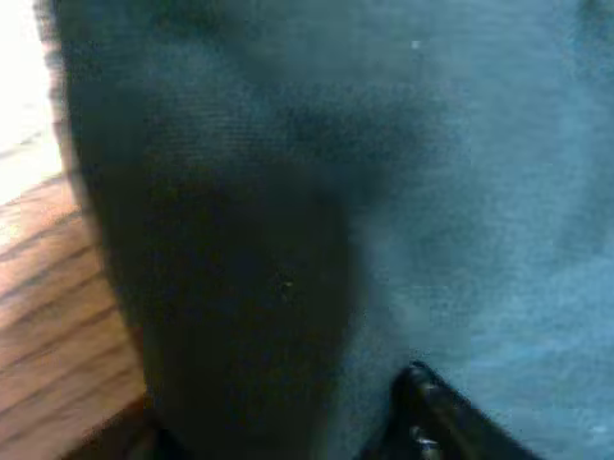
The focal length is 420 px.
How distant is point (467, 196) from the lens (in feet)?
0.352

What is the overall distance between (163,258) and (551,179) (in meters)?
0.105

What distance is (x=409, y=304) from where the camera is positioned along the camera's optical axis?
0.106 meters

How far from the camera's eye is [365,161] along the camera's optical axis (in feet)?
0.330

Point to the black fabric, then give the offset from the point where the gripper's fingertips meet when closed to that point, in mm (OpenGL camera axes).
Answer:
(411, 192), offset (27, 43, -9)

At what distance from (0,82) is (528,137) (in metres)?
0.125

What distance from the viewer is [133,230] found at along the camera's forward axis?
0.089 metres

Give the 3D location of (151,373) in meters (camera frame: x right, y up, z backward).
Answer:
(-0.033, -0.031, -0.089)

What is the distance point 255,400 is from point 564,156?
0.350 feet

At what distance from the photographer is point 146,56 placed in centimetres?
8.6

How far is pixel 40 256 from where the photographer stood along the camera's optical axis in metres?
0.085

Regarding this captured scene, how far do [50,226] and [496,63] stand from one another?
0.375 feet

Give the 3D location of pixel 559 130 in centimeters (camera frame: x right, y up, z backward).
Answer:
(7.1, 2.8, -11.6)

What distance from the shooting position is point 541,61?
0.113 m

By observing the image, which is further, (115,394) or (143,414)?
(115,394)

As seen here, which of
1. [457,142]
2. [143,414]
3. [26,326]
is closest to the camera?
[143,414]

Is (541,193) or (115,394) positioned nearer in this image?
(115,394)

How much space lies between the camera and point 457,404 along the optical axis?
0.230 ft
